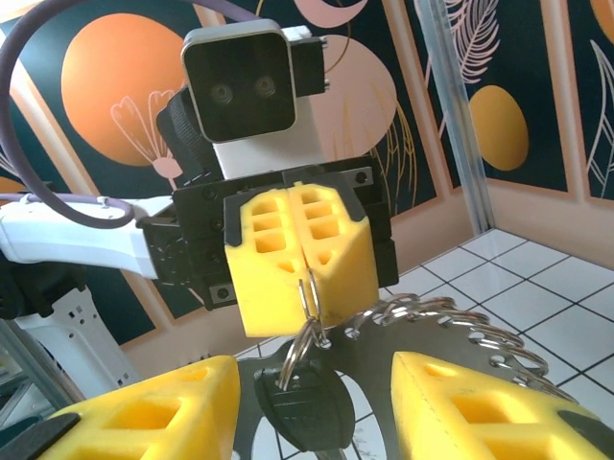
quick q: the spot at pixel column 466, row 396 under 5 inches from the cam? yes
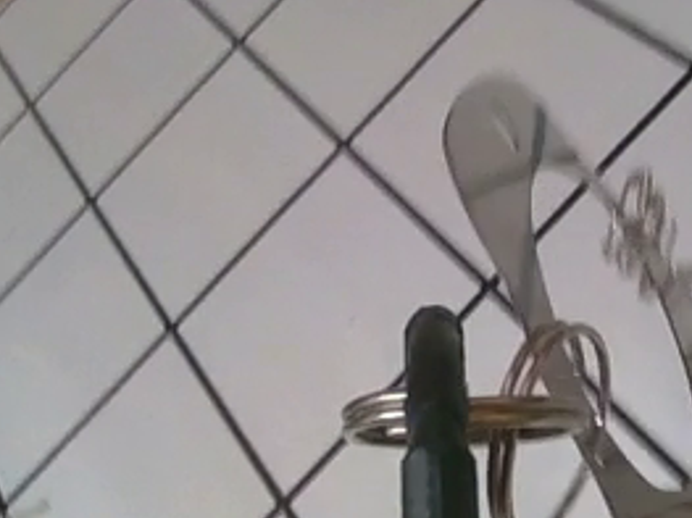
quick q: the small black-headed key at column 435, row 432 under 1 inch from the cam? no
